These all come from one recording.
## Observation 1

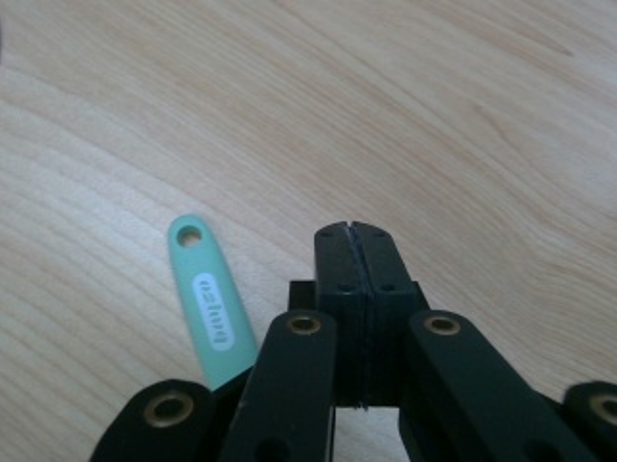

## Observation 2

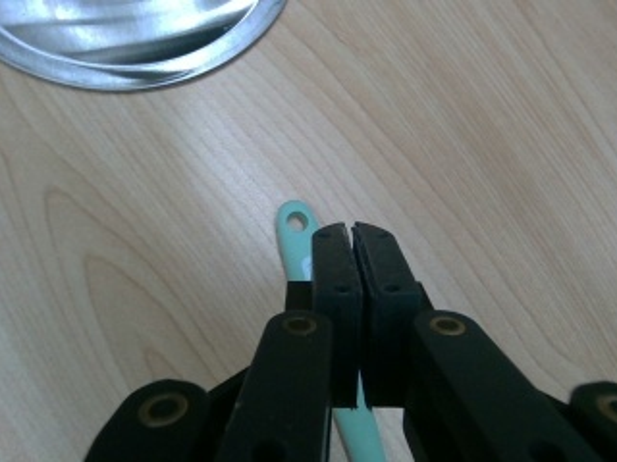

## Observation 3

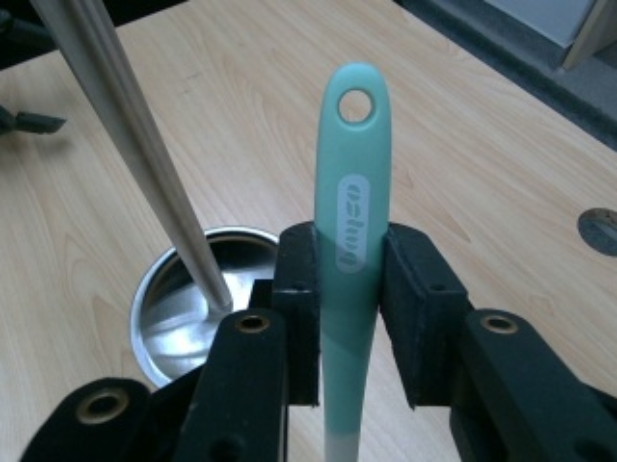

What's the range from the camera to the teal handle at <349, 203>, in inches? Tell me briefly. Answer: Close to 3.7 inches.
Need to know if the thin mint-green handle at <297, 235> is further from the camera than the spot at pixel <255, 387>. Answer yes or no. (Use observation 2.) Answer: yes
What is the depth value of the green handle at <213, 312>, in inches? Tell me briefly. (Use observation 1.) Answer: Estimated at 5.2 inches.
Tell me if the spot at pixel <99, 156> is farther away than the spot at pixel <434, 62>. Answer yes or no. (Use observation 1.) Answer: no
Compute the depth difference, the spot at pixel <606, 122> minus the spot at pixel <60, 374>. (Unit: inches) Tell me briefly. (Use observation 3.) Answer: Roughly 36.3 inches farther from the camera.
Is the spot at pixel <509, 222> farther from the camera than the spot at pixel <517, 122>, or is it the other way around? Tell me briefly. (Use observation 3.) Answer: The spot at pixel <517, 122> lies farther out.
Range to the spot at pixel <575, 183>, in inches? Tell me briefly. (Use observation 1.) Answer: The depth is 6.6 inches.
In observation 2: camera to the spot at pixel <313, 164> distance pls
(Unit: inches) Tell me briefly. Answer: 6.6 inches or so.
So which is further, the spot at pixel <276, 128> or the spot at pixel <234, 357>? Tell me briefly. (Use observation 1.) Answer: The spot at pixel <276, 128> is further away.
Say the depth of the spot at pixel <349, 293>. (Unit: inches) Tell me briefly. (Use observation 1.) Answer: 3.1 inches from the camera.
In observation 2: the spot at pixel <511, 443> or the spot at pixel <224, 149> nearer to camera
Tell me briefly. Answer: Pretty sure it's the spot at pixel <511, 443>.
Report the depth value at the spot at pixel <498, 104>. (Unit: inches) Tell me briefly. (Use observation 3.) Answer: The camera is 17.2 inches from the spot at pixel <498, 104>.
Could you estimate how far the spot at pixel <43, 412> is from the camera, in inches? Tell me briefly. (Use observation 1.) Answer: The spot at pixel <43, 412> sits about 4.8 inches away.
